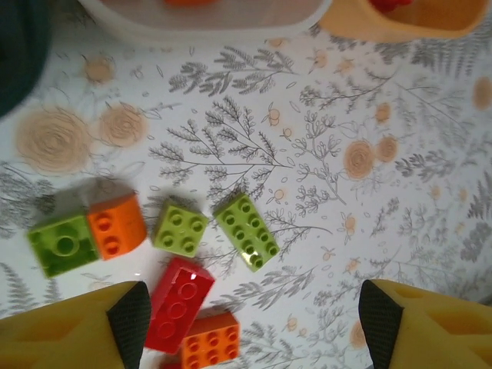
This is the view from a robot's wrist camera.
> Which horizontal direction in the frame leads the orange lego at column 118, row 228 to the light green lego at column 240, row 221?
Right.
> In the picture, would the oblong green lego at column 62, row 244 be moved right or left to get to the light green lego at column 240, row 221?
Right.
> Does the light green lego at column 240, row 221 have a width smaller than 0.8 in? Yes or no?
No.
